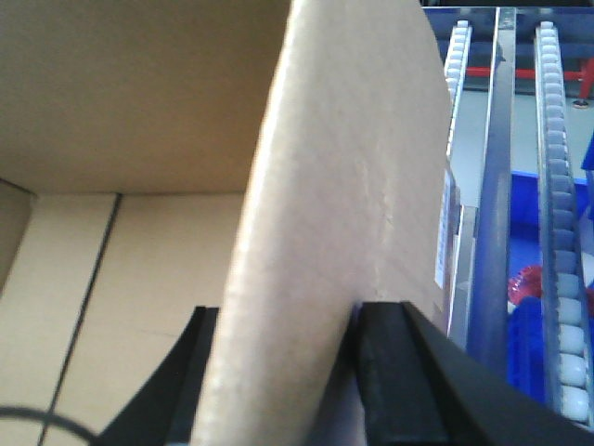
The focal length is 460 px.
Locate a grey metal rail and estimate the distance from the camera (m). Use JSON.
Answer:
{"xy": [497, 185], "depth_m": 0.589}

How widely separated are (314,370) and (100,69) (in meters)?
0.188

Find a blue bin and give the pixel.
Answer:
[524,373]

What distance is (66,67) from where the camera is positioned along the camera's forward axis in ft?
0.734

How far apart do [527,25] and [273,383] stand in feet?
3.708

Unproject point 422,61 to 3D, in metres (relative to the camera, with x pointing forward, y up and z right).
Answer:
(0.176, 0.055, 0.049)

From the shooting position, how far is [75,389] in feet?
1.173

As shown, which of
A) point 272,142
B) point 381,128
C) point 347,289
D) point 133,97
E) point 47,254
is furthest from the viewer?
point 47,254

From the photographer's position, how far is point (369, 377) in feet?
0.274

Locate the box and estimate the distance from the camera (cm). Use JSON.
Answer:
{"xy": [353, 166], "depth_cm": 11.1}

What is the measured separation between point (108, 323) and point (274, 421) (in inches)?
13.06

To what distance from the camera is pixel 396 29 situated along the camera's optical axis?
5.70 inches

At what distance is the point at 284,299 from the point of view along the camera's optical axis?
7.9 cm

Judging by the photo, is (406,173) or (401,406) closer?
(401,406)

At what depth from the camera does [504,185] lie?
0.590 metres

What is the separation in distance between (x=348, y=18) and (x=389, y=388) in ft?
0.272

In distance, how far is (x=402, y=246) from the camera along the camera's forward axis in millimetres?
156

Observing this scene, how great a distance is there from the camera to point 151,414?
73 mm

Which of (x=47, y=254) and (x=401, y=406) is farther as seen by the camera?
(x=47, y=254)

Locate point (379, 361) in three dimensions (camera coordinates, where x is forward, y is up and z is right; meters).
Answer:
(0.086, -0.029, 0.016)
